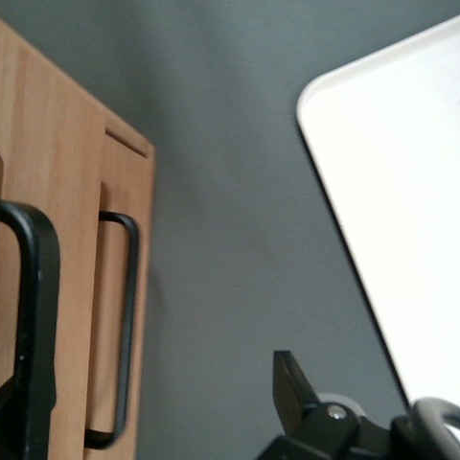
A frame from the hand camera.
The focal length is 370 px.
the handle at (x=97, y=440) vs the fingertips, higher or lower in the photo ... lower
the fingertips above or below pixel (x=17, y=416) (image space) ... above
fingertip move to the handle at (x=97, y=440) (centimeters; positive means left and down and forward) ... [5.3, 11.2, 9.6]
